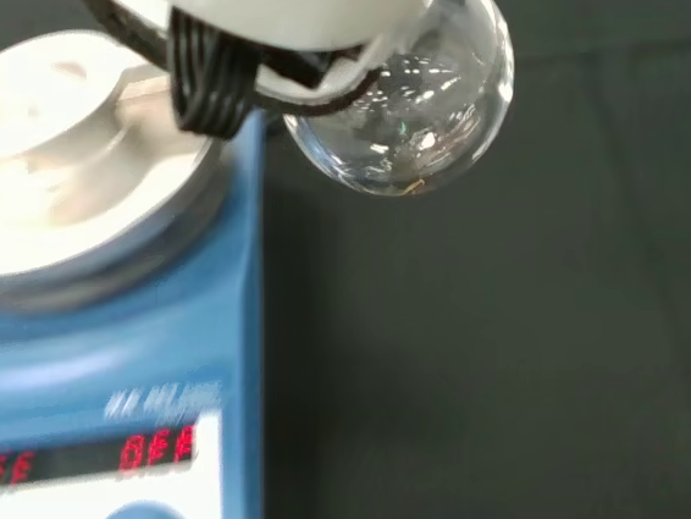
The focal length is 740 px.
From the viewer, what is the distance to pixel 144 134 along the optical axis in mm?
324

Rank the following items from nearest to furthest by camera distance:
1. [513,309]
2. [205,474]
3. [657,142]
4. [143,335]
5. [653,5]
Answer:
[205,474], [143,335], [513,309], [657,142], [653,5]

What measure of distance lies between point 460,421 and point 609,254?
0.12 m

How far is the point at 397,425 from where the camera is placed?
31.7cm

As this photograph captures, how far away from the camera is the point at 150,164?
313mm

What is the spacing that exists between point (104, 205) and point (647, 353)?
0.775 ft

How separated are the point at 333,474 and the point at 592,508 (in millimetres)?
101

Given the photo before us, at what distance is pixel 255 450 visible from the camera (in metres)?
0.27

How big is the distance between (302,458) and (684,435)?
0.503 feet

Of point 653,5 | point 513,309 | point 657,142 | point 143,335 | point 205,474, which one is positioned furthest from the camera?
point 653,5

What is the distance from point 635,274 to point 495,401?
97 millimetres

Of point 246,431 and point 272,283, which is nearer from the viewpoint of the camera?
point 246,431

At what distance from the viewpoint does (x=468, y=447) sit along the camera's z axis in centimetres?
30.6

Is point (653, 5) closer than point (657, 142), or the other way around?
point (657, 142)

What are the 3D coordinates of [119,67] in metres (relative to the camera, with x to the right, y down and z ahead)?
(-0.094, -0.080, 0.314)

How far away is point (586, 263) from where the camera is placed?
0.36 metres

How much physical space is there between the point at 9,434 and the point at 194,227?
10.7 centimetres

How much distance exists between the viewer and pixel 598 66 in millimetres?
464

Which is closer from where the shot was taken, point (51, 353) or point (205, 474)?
point (205, 474)

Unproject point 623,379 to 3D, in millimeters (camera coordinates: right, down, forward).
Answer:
(117, 51, 317)

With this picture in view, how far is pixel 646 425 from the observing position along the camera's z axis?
0.989 ft

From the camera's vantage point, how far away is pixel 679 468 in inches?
11.34

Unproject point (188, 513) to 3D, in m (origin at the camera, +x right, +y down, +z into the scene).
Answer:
(-0.052, 0.084, 0.247)
